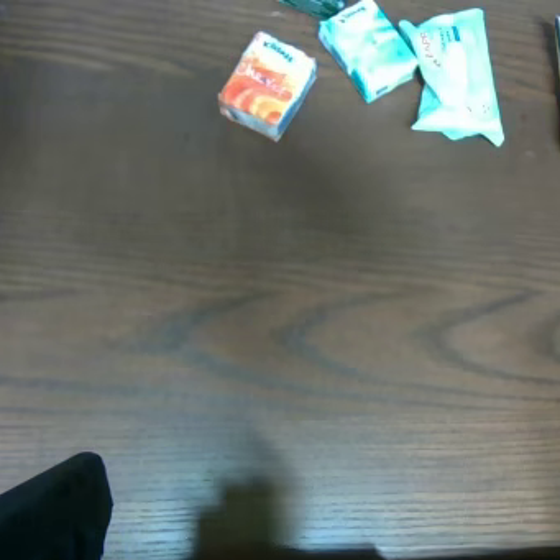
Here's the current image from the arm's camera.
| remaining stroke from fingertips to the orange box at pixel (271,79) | 380 millimetres. |
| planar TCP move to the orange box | Left: 70 millimetres; up: 42 millimetres. |
